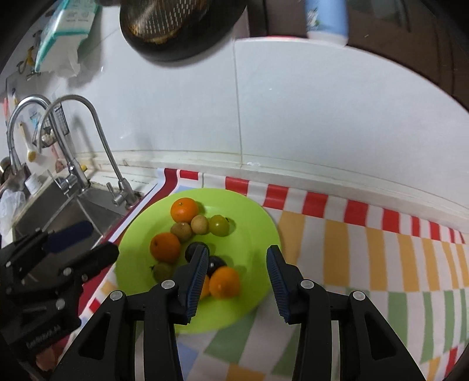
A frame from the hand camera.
Input: If the image centre were the origin and the x-axis pointed left, would the faucet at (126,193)'s x value be positive or negative?
Output: Positive
Input: If I'm facing the camera, should I look to my left or right of the faucet to find the dark fruit at (215,262)?
Output: Left
